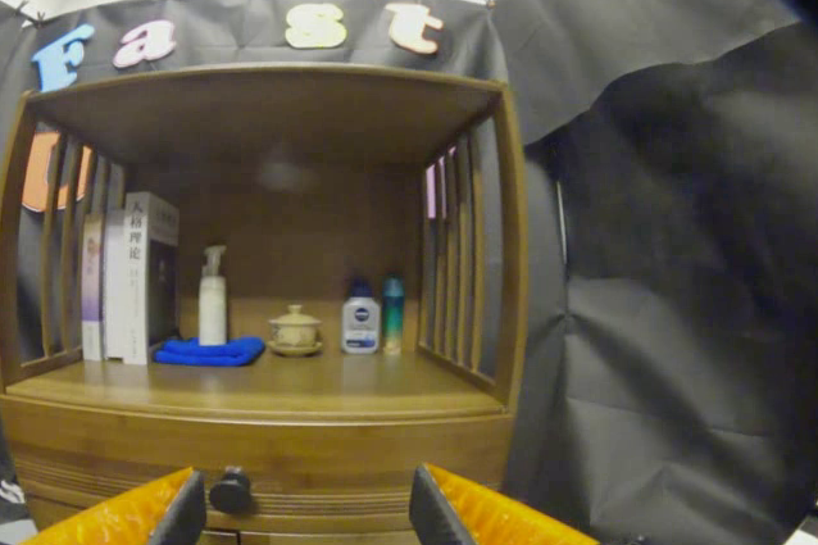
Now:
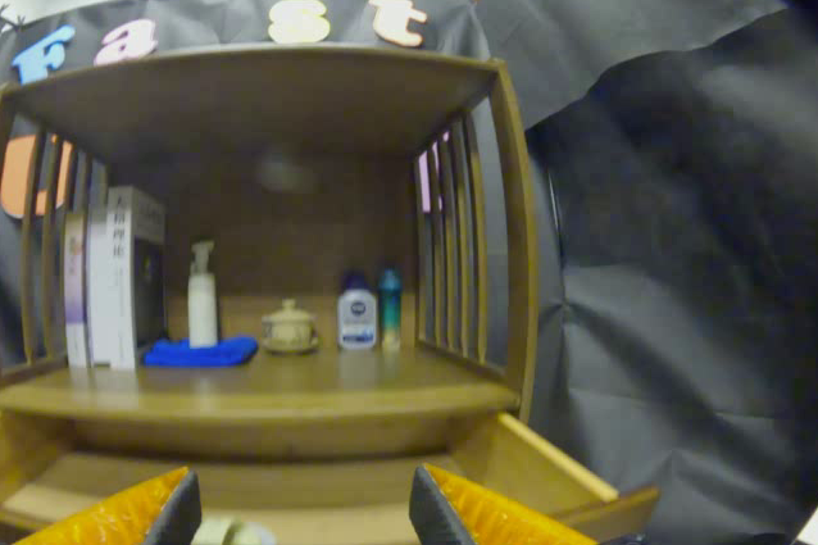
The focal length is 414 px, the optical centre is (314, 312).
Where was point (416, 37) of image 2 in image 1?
[431, 45]
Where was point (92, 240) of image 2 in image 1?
[110, 241]
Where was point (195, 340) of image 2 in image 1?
[204, 339]
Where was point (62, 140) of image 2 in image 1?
[81, 142]
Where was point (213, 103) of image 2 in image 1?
[228, 114]
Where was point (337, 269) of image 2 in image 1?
[343, 276]
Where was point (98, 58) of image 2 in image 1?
[117, 57]
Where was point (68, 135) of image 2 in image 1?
[87, 137]
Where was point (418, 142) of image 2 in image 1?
[426, 155]
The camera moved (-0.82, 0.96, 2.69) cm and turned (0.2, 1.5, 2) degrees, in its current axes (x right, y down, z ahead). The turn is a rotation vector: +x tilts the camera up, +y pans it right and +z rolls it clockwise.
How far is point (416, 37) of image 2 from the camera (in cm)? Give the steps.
In image 1: (431, 45)
Lens distortion: too large to triangulate
Estimated depth ≈ 98.7 cm
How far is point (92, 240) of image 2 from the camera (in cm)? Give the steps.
In image 1: (110, 241)
Lens distortion: too large to triangulate
Estimated depth ≈ 49.8 cm
